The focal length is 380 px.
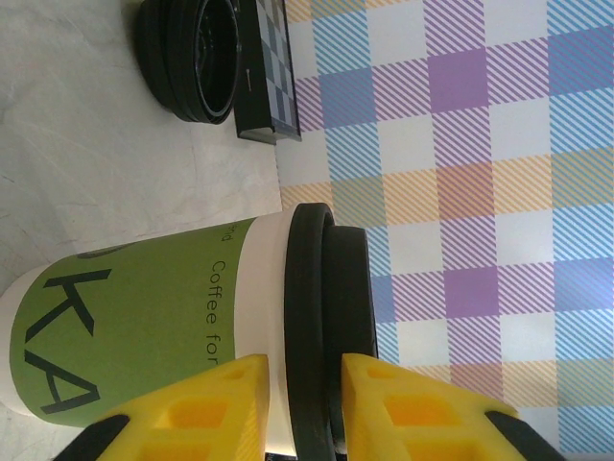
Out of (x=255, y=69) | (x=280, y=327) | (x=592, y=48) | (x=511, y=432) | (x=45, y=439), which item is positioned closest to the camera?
(x=511, y=432)

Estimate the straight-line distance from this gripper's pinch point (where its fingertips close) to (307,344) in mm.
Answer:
10

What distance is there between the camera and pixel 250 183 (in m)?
0.448

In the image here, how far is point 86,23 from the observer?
0.631 ft

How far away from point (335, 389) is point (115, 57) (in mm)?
217

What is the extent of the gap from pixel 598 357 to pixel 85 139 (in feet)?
2.629

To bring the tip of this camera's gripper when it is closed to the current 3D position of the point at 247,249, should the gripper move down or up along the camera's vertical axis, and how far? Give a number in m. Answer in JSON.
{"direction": "up", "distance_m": 0.030}

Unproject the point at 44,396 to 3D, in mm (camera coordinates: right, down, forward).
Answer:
(-85, 54, 123)

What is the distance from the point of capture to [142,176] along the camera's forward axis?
22.9 centimetres

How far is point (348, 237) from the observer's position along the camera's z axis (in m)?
0.109

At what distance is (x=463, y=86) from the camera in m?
0.595

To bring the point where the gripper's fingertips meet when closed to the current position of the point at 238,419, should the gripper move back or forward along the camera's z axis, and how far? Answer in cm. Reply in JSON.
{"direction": "back", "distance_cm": 3.1}

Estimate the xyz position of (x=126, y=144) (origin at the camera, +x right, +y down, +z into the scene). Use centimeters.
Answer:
(-10.1, -5.0, 21.5)

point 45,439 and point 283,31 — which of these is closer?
point 45,439

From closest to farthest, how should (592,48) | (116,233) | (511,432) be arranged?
(511,432)
(116,233)
(592,48)

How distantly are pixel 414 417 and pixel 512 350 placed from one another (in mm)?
701

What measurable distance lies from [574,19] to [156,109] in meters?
0.632

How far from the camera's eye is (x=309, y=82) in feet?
2.064

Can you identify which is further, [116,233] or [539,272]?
[539,272]

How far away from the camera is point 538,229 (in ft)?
2.012

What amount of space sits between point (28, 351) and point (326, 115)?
579 mm

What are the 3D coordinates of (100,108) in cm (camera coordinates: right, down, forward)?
(-10.6, -6.5, 19.6)

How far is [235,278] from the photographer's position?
104 millimetres

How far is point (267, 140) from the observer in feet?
1.665

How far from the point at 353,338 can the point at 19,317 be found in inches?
4.48

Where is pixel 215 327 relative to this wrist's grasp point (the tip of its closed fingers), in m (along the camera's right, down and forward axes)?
(-0.024, -0.010, 0.007)

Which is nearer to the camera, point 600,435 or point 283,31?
point 283,31
